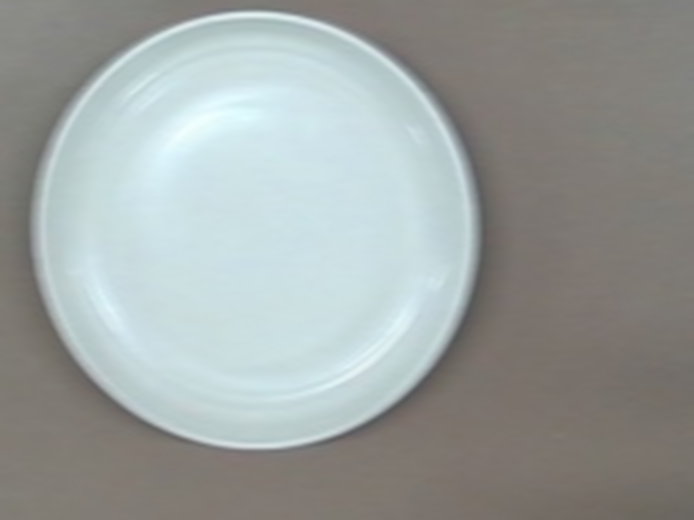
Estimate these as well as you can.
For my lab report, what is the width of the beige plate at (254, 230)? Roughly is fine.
approx. 200mm
